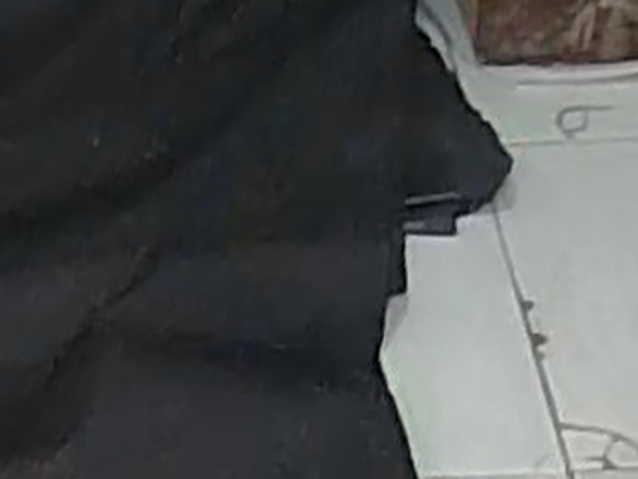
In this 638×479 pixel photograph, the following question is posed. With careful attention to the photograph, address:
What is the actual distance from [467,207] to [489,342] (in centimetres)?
11.7

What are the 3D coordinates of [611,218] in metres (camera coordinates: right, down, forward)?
(0.262, -0.020, 1.281)

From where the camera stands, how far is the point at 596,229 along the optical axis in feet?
4.187

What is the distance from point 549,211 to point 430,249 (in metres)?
0.177

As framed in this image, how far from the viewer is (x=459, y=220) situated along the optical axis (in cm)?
113.5

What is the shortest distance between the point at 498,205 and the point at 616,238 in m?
0.179

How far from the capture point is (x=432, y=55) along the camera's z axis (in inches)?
52.68

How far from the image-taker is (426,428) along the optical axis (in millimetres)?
1052

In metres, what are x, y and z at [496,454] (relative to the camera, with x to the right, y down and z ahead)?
(0.132, 0.161, 1.069)

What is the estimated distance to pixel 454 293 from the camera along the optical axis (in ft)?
3.644

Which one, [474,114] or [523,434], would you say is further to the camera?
[474,114]

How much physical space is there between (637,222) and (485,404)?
304mm

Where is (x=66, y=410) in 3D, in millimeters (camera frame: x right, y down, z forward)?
(-166, 113, 905)

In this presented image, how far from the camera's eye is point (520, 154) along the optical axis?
3.987ft

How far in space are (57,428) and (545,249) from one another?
52.7cm

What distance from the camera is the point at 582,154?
1.238m

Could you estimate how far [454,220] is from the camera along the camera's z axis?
3.716 ft

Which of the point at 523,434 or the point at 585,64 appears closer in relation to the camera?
the point at 523,434

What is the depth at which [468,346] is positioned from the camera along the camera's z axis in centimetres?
109.9

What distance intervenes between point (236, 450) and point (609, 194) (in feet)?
1.653
